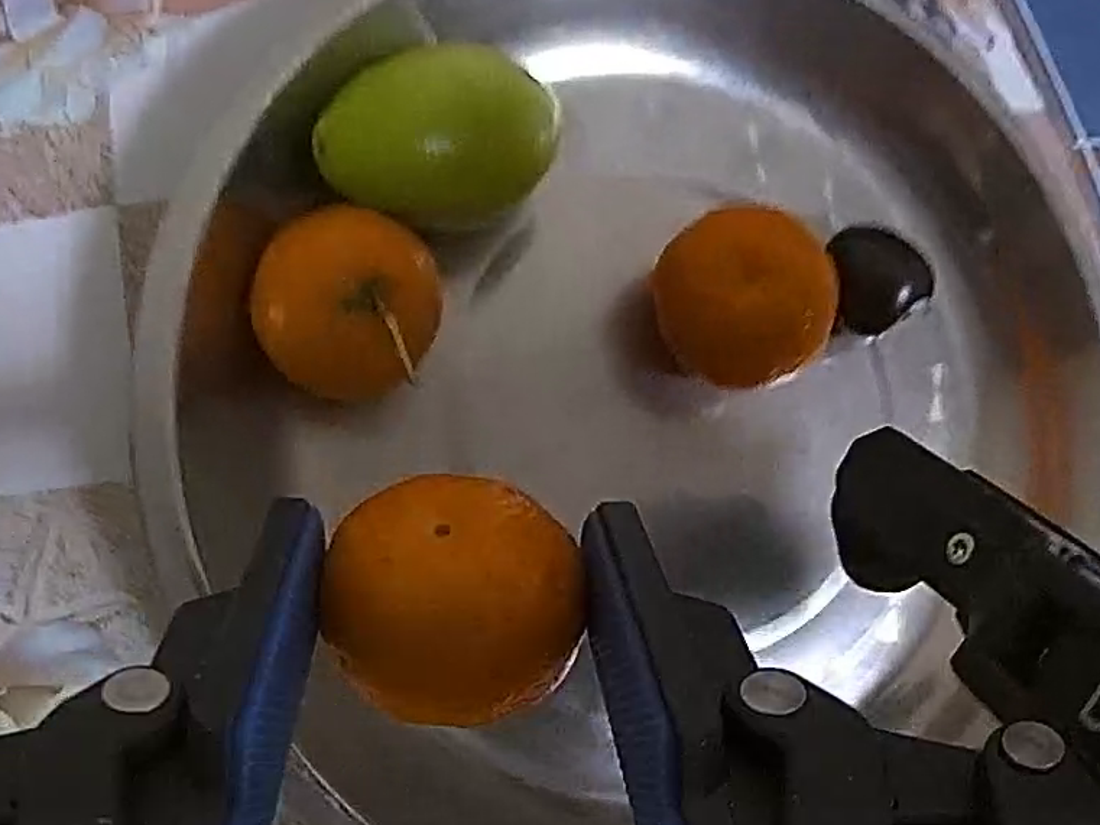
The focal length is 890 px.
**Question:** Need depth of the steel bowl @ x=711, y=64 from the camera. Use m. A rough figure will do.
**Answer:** 0.22 m.

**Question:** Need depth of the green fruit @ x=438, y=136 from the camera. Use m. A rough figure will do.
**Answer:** 0.17 m.

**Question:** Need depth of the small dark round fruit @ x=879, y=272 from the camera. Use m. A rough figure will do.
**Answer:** 0.19 m.

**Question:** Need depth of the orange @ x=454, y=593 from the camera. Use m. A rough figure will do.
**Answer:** 0.10 m.

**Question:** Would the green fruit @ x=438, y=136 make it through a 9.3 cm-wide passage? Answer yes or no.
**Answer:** Yes.

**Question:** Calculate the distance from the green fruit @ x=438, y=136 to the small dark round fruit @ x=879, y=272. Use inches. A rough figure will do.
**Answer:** 4 in.

